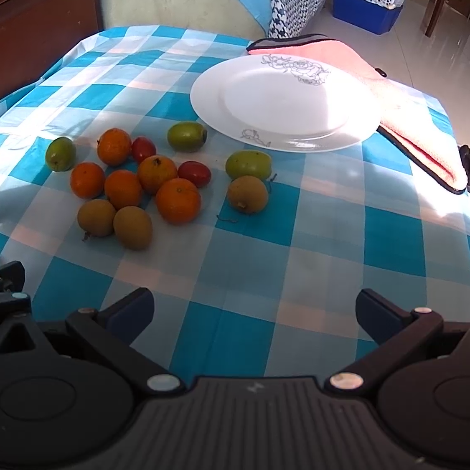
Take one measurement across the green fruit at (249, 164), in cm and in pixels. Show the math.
Physical size ≈ 3.5 cm
Opposite edges: (225, 164), (271, 165)
Apparent size = √((271 − 225)² + (165 − 164)²) = 46 px
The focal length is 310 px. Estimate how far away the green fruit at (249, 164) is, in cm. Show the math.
Depth = focal length × physical size / apparent size = 310 × 3.5 / 46 = 23.6 cm
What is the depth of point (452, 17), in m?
2.592
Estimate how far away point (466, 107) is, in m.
1.108
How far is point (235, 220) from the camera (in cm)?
23.1
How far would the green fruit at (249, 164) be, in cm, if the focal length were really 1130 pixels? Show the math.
Depth = focal length × physical size / apparent size = 1130 × 3.5 / 46 = 86.0 cm
